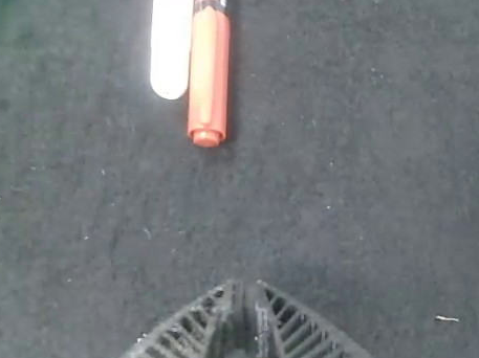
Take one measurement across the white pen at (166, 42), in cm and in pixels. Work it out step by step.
Actual size ≈ 1.3 cm
Opposite edges: (150, 42), (189, 44)
Size in pixels = sqrt((189 - 150)^2 + (44 - 42)^2) = 39 px
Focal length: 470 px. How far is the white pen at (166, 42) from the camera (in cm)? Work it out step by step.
Depth = focal length * actual size / size in pixels = 470 * 1.3 / 39 = 15.7 cm
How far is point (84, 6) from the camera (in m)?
0.154
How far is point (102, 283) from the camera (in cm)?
14.1
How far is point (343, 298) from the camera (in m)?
0.149
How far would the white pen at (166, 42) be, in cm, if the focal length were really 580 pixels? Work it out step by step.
Depth = focal length * actual size / size in pixels = 580 * 1.3 / 39 = 19.3 cm
